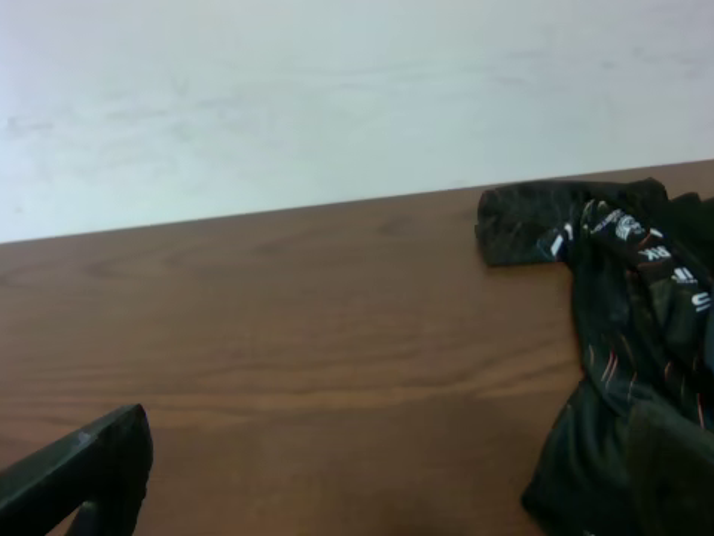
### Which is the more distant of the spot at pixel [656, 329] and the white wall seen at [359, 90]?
The white wall seen at [359, 90]

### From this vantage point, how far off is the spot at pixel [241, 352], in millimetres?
391 mm

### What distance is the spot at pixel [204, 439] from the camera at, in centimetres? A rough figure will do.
32 cm

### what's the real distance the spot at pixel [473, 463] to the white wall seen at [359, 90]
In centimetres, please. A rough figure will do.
41 cm

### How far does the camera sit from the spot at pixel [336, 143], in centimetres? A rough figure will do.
57 cm

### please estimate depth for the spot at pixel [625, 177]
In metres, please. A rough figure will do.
0.55 m

